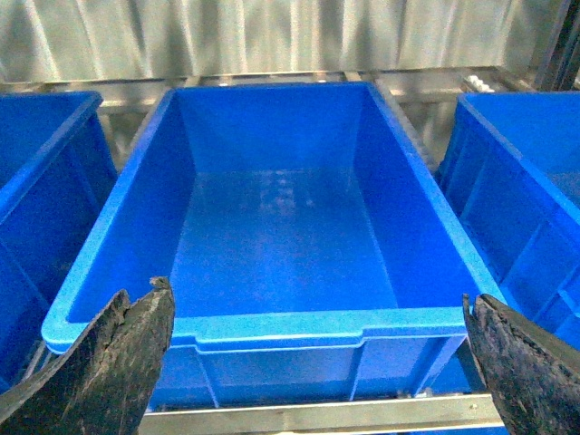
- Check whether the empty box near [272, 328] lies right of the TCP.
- No
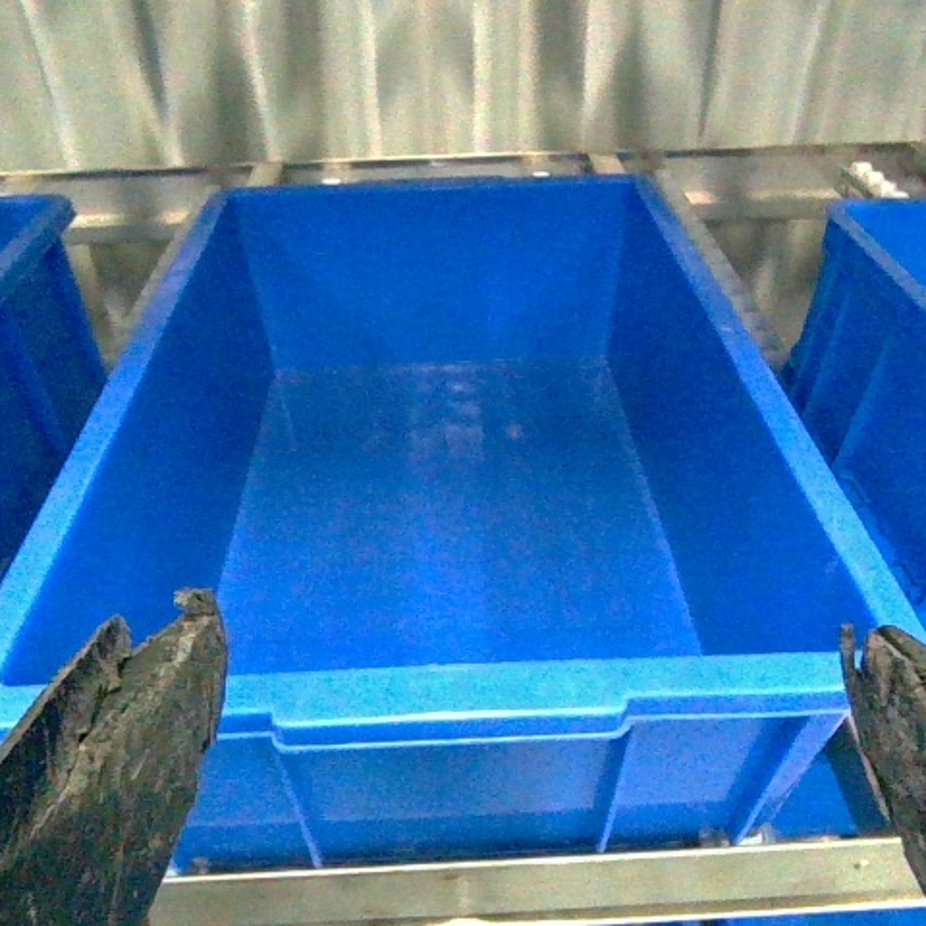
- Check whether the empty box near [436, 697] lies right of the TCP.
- No
